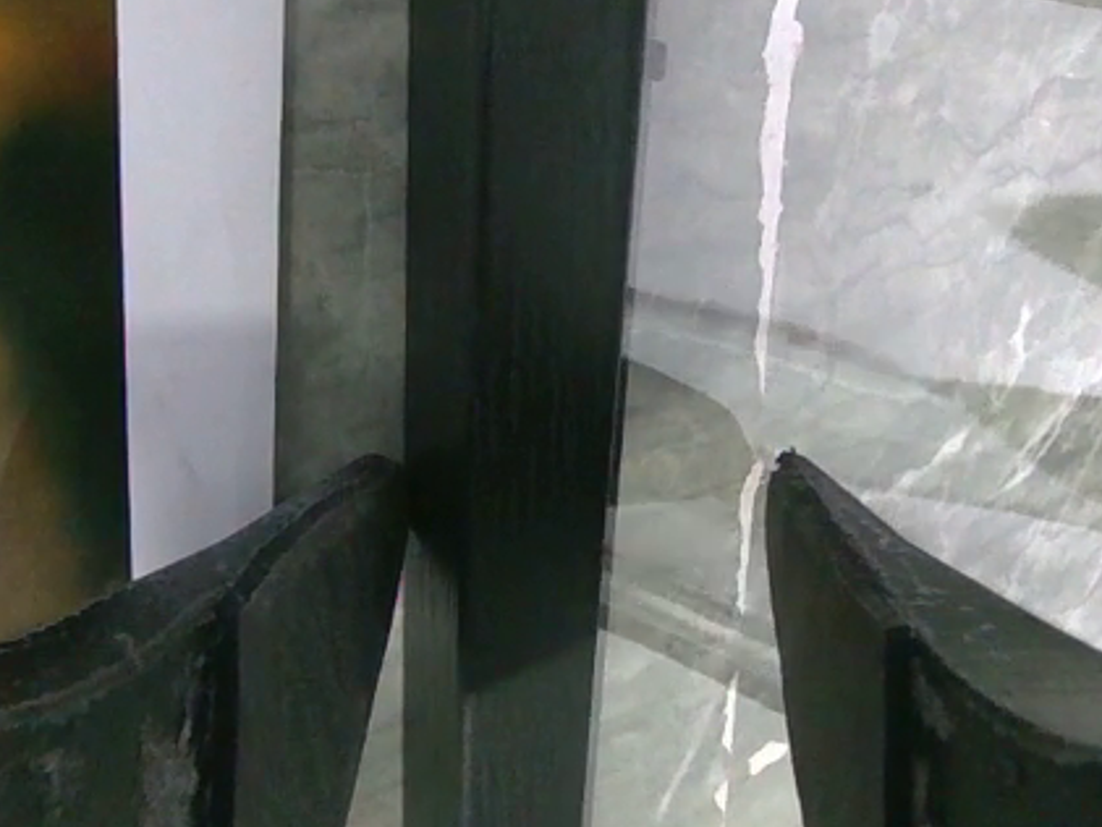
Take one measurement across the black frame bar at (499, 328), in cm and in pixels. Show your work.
True span ≈ 2.6 cm
Edge pixels: (406, 327), (620, 331)
Apparent span = √((620 - 406)² + (331 - 327)²) = 214 px
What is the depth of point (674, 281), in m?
0.161
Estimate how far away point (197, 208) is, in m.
0.127
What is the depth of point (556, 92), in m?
0.127
